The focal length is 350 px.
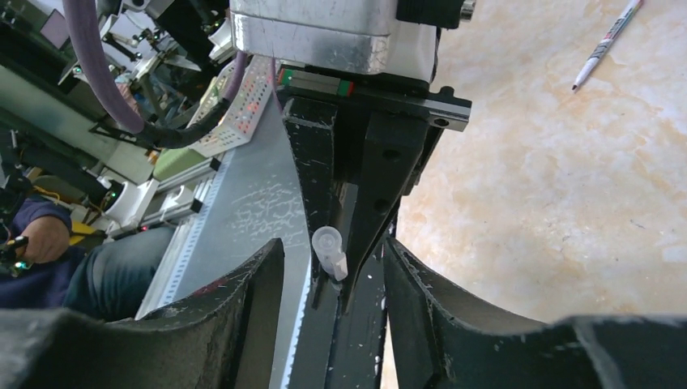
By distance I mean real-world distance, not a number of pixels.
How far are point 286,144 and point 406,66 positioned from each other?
606mm

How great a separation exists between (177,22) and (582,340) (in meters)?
1.44

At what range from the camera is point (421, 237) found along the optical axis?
0.41 metres

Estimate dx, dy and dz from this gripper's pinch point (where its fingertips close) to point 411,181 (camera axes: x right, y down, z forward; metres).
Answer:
(0.036, -0.028, 0.020)

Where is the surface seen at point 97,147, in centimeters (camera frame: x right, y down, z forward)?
(-298.2, -59.4, 420.0)

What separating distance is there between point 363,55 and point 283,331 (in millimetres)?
426

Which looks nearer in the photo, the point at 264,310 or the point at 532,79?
the point at 264,310

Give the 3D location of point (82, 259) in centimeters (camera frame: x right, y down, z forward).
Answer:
(-73.2, 17.5, 96.9)

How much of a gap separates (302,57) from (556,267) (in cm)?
30.4

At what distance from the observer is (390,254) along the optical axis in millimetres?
129

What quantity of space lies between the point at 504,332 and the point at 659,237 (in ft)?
1.05

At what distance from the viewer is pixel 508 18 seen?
0.51 meters

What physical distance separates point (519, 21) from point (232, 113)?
59.4cm

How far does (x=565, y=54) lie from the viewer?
1.363 ft

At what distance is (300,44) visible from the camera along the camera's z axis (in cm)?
8.9

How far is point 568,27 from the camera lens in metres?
0.43

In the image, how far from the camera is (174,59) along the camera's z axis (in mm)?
2882

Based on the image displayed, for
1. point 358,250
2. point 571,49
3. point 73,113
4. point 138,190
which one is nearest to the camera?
point 358,250

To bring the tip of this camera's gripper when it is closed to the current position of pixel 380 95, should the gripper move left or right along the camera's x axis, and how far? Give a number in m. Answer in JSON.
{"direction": "right", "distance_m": 0.018}

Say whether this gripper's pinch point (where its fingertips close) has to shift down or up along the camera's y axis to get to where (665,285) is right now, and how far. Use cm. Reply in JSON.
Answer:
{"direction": "down", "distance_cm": 4.4}

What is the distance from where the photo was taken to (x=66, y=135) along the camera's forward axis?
4.06m

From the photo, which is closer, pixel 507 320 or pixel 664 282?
pixel 507 320

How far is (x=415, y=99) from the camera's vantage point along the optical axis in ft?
0.44

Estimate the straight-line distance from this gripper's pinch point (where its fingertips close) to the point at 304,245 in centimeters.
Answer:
37.1

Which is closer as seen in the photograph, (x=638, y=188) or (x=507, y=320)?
(x=507, y=320)

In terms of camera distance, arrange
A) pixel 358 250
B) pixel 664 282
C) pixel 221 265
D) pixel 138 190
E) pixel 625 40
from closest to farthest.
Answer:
pixel 358 250, pixel 664 282, pixel 625 40, pixel 221 265, pixel 138 190

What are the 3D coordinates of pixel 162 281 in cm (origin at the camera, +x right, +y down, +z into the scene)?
(-37.7, 17.6, 72.4)
